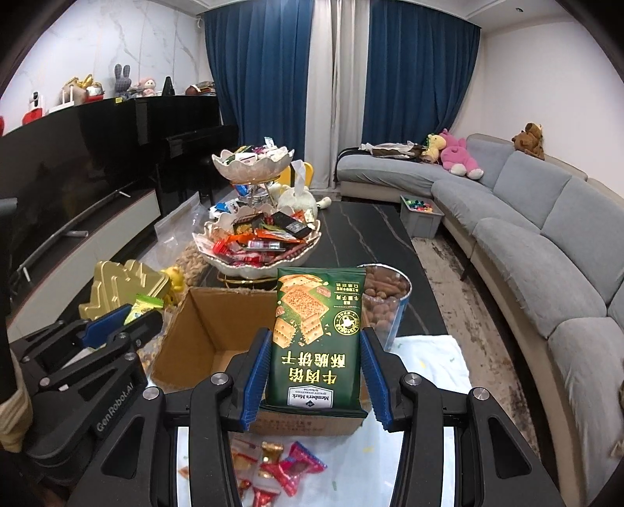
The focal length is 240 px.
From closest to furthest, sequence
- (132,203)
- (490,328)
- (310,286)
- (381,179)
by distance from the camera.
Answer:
(310,286)
(490,328)
(132,203)
(381,179)

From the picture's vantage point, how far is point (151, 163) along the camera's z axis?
1.29 m

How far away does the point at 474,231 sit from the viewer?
1.03 meters

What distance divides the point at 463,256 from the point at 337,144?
1695 mm

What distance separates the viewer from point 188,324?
0.946 ft

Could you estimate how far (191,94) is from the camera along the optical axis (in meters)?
1.70

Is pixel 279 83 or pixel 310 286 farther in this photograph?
pixel 279 83

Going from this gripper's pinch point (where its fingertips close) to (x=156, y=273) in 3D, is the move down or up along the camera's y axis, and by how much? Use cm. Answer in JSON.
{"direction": "up", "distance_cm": 2.6}

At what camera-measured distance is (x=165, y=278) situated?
39.0 centimetres

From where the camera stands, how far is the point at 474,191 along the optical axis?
4.362 feet

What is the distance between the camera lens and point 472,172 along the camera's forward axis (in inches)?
64.40

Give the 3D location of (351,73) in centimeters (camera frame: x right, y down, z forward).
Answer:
(36.4, -196.1, 180.8)

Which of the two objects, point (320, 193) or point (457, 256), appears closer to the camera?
point (457, 256)

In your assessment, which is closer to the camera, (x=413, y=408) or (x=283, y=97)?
(x=413, y=408)

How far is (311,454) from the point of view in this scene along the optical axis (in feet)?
0.83

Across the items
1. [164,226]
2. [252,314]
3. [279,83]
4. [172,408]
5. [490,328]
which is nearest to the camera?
[172,408]

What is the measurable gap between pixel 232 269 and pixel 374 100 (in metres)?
2.42

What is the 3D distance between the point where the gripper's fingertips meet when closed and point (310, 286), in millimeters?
27

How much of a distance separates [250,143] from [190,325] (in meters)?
2.45

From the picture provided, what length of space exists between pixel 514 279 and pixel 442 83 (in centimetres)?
224.8

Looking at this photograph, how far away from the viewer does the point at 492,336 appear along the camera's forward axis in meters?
0.87

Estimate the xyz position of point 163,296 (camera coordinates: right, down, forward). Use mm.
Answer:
(-279, 52, 379)

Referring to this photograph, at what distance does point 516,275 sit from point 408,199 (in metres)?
1.14

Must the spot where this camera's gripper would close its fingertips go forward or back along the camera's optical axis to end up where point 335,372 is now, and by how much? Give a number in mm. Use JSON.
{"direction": "back", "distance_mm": 22}

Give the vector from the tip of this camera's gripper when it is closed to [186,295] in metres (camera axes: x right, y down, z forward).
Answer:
(-0.173, 0.000, 0.158)

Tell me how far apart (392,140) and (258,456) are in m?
2.67

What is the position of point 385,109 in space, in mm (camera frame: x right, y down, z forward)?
(709, -1627, 1992)
